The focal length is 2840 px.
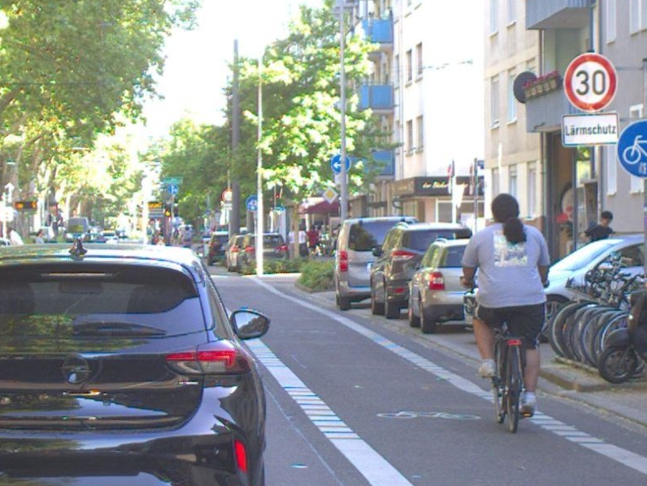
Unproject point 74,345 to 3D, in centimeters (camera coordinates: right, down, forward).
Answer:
(-106, 43, 1205)

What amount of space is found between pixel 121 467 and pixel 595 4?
58.2 metres

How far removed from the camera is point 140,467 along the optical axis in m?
11.9

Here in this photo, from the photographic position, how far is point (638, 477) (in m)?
18.1

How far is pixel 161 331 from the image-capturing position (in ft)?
39.7

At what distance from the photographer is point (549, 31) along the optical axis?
78944 mm

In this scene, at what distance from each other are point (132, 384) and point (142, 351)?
15cm

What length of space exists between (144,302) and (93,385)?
1.83 feet

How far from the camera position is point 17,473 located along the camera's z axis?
11.9m

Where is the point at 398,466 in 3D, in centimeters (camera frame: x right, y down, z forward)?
(49, 144, 1851)

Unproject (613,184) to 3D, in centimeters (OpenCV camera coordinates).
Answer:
(681, -136, 6714)

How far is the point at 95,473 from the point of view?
11.8 metres

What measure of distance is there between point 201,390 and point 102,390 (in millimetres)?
433

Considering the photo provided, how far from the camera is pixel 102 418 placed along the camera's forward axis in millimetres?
11980

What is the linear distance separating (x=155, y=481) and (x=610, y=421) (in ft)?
40.8

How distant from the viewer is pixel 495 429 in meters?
22.4

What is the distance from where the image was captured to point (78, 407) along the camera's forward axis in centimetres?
1167
